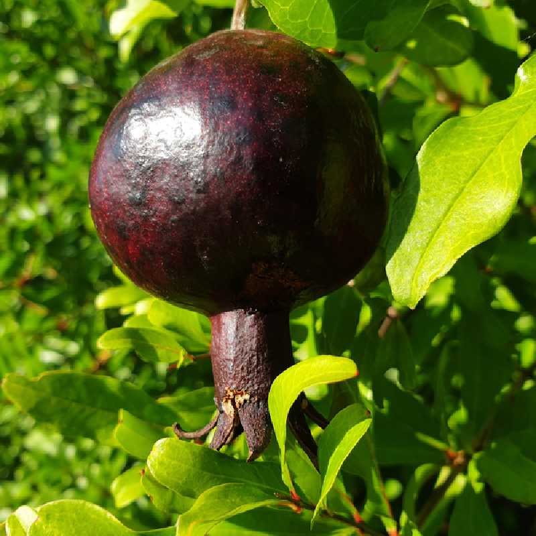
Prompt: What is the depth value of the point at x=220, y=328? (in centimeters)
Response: 23.6 cm

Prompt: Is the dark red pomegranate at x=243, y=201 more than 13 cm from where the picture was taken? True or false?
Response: True

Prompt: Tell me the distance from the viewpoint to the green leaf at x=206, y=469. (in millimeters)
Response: 229 mm

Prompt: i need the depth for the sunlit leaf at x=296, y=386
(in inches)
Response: 8.1 in

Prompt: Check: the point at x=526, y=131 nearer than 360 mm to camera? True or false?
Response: True

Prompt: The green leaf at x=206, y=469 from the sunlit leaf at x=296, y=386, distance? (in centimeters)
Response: 3.5 cm

